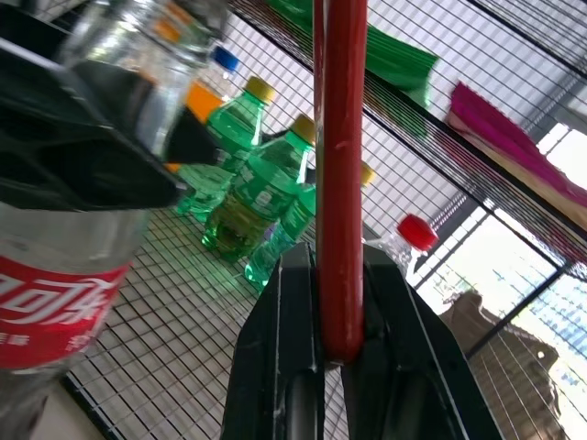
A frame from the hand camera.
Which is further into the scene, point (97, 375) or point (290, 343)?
point (97, 375)
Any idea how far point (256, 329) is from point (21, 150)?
6 cm
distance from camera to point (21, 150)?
7 cm
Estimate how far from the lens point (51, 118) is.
7 cm
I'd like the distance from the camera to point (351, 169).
6 cm
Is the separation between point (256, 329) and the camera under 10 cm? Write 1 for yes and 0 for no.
1
